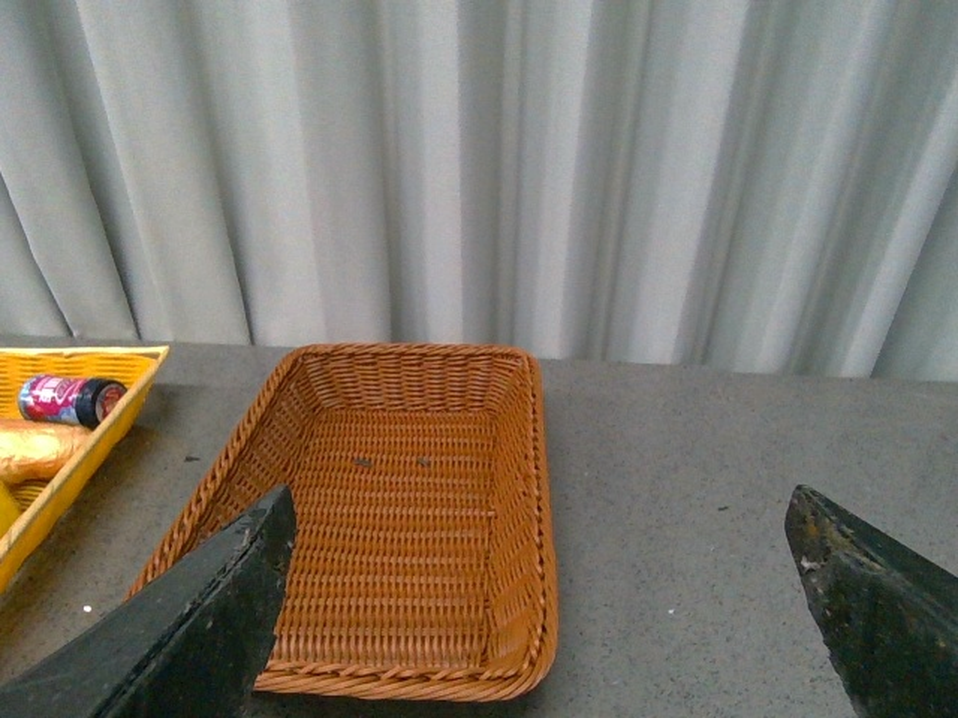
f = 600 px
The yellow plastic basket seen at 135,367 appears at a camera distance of 59.2 centimeters.
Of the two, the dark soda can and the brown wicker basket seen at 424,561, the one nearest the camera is the brown wicker basket.
